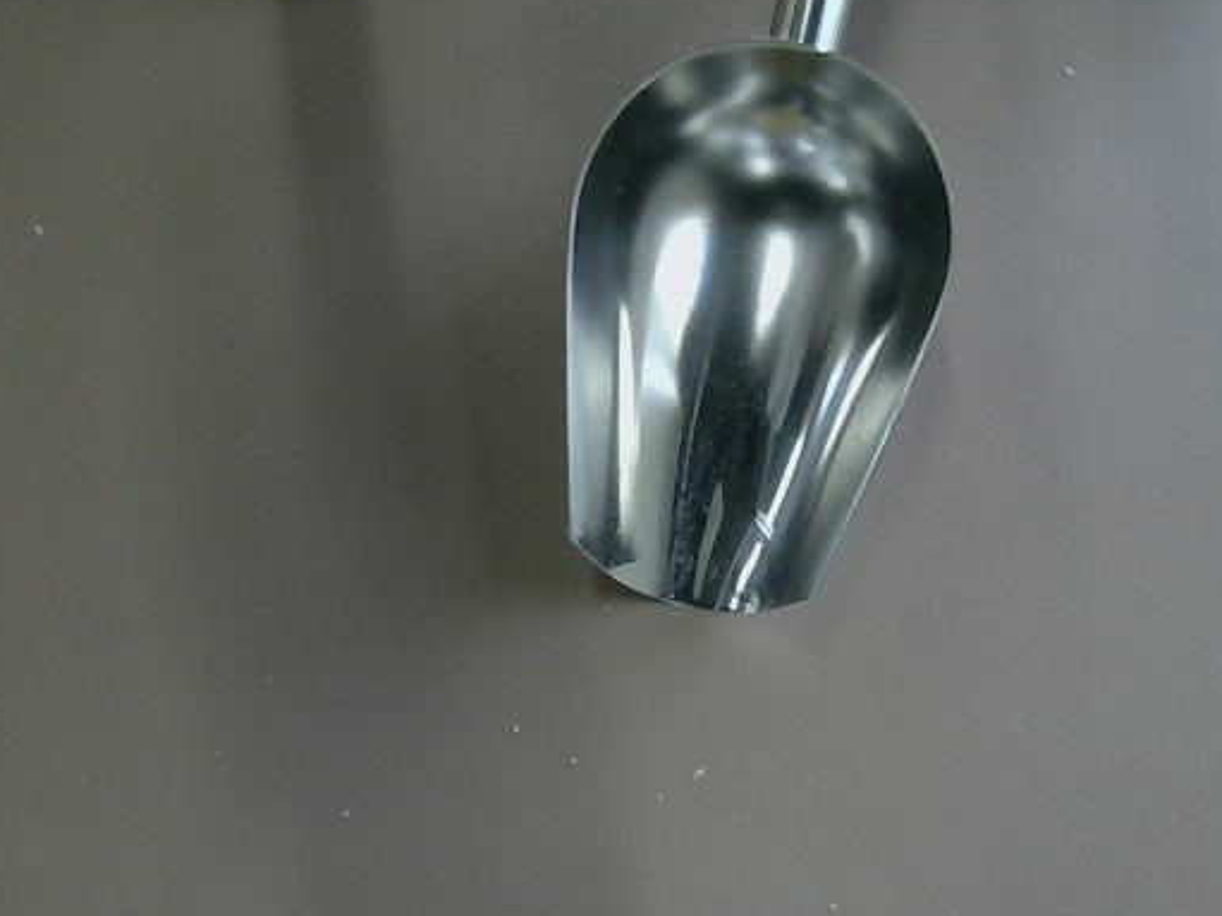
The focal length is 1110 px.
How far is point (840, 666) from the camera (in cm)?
31.6
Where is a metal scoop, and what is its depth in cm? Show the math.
Position in the image: (764, 230)
Opposite edges: (751, 611), (765, 42)
Span in the image = sqrt((765 - 751)^2 + (611 - 42)^2) = 569 px
Physical span ≈ 14.5 cm
Depth = focal length * physical span / span in the image = 1110 * 14.5 / 569 = 28.3 cm
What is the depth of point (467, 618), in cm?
31.7
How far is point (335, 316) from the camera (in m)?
0.319
